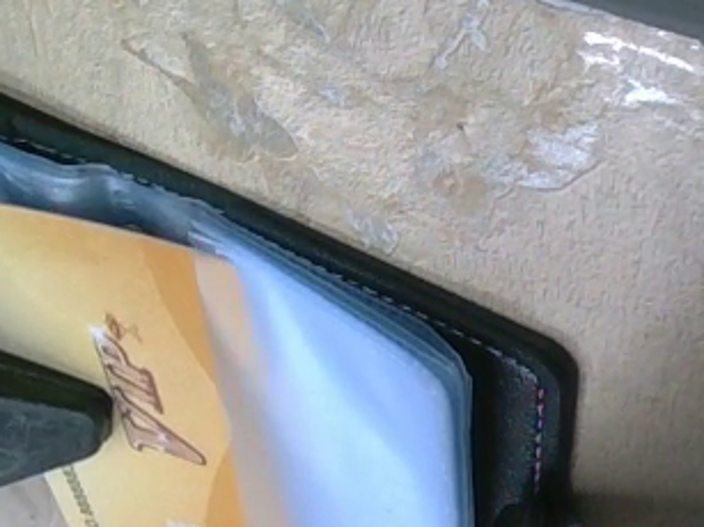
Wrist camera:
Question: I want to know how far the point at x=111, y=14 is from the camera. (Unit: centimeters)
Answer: 15.1 cm from the camera.

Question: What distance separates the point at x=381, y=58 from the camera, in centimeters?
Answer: Estimated at 12.0 cm.

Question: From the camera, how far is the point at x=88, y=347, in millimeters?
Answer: That's 182 mm.

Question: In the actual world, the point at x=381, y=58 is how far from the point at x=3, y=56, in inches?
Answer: It's about 3.2 in.

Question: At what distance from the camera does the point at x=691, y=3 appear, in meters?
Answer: 0.096 m, roughly.

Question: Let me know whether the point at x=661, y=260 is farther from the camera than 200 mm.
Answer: no

